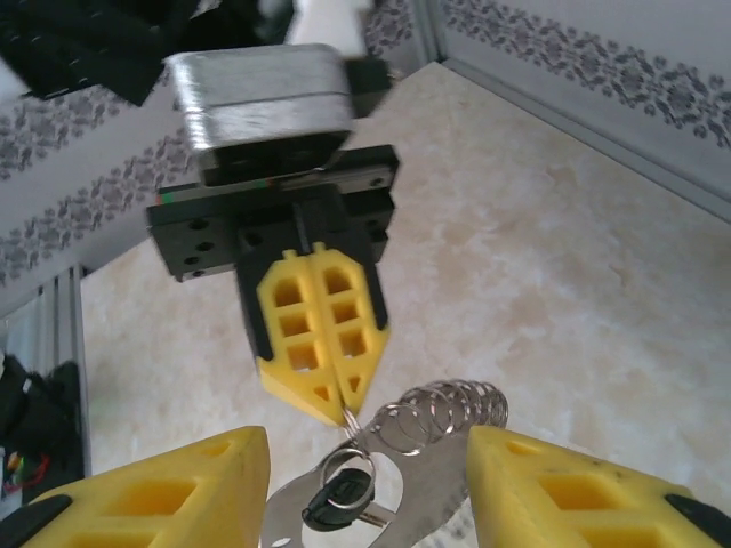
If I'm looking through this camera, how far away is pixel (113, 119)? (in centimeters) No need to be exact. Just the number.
65
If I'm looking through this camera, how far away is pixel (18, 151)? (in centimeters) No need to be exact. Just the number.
62
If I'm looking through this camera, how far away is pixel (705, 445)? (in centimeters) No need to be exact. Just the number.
34
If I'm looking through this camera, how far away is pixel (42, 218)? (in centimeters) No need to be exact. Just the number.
69
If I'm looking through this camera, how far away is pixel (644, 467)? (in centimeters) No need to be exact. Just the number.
34
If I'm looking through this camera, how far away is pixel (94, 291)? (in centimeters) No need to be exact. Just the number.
70
